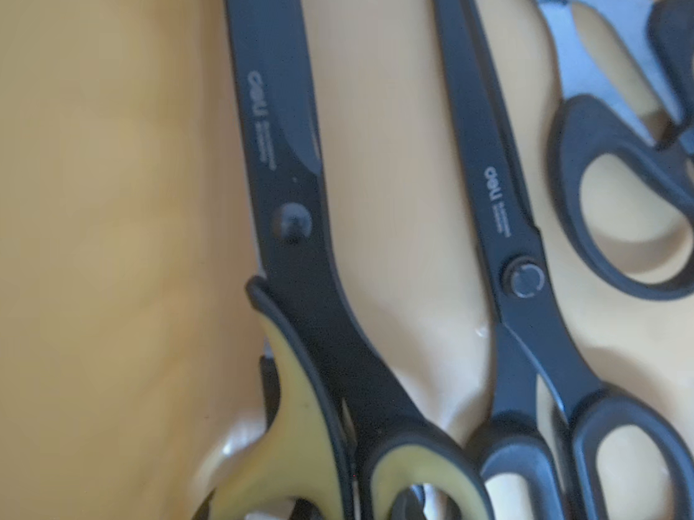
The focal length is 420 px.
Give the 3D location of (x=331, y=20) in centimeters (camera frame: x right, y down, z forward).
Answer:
(-0.3, -4.1, 7.7)

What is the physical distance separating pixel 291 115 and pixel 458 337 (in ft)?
0.198

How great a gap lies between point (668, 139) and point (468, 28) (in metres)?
0.051

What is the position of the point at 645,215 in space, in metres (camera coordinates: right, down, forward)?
(0.070, -0.010, 0.095)

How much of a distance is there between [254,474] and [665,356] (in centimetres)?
10.4

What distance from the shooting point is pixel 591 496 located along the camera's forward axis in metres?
0.107

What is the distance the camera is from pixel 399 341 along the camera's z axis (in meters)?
0.099

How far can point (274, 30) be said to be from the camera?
74mm

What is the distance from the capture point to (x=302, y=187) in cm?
7.8

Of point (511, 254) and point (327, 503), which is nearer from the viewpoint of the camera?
point (327, 503)

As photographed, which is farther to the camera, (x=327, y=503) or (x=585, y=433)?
(x=585, y=433)

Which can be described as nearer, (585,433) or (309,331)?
(309,331)

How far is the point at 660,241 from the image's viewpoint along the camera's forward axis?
0.097 metres

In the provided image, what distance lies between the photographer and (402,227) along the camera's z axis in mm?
92

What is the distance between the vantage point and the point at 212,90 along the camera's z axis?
0.270 ft

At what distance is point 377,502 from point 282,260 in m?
0.045

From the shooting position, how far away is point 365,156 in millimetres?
84
